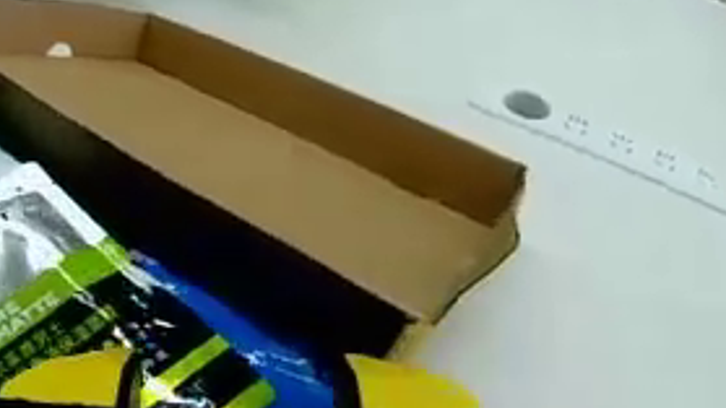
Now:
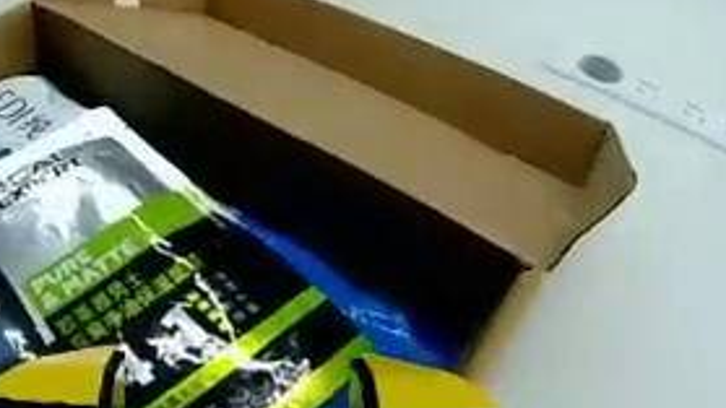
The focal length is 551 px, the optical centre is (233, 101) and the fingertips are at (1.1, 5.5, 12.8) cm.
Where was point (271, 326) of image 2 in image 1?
[179, 371]
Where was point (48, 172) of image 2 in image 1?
out of view
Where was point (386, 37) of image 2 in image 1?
[306, 85]
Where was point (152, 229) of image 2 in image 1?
[74, 281]
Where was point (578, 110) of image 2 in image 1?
[494, 153]
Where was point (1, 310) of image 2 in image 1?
out of view
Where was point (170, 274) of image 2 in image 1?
[88, 323]
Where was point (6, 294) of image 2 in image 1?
out of view
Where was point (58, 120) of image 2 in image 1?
out of view
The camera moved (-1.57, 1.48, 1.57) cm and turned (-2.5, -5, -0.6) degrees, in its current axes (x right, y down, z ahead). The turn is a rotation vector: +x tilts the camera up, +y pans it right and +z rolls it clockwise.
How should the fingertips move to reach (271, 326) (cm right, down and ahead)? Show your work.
Match in image 1: (179, 371)
Lens distortion: too large to triangulate
Depth by eye ≈ 15.3 cm
Right of the camera ≈ 1.1 cm
Down from the camera ≈ 6.7 cm
Offset = (right, down, depth) - fingertips = (1.1, 6.7, 15.3) - (1.1, 5.5, 12.8) = (0.0, 1.2, 2.5) cm
Between the fingers? no
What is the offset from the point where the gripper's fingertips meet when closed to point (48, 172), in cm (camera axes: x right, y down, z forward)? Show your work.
Match in image 1: out of view, so can't triangulate
Depth by eye ≈ 20.9 cm
Right of the camera ≈ -7.4 cm
Down from the camera ≈ 2.8 cm
Offset = (right, down, depth) - fingertips = (-7.4, 2.8, 20.9) - (1.1, 5.5, 12.8) = (-8.5, -2.7, 8.1) cm
Between the fingers? no
